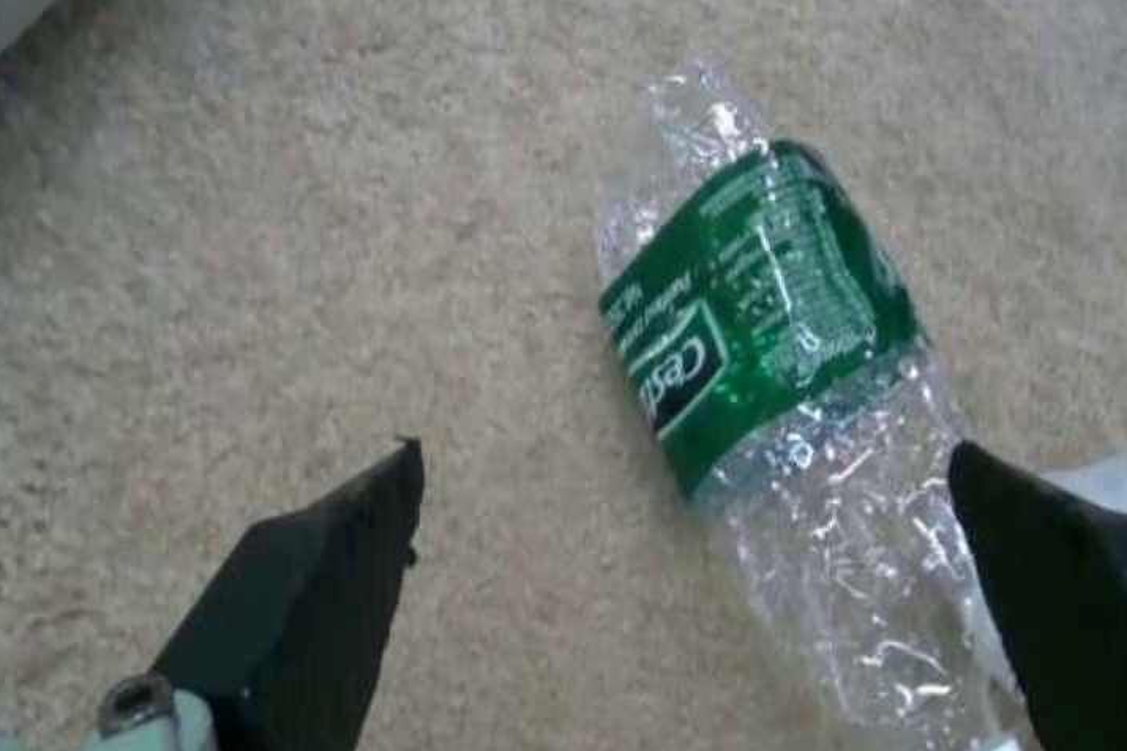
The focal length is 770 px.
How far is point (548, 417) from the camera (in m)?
0.224
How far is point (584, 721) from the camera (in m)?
0.195
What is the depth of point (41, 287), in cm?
20.3
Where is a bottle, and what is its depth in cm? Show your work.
Location: (805, 417)
Edges: (714, 535), (958, 413)
Apparent size = √((958 - 714)² + (535 - 413)²) = 273 px
Actual size ≈ 7.0 cm
Depth = focal length × actual size / apparent size = 770 × 7.0 / 273 = 19.7 cm
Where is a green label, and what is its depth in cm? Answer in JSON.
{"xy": [763, 295], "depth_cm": 20.0}
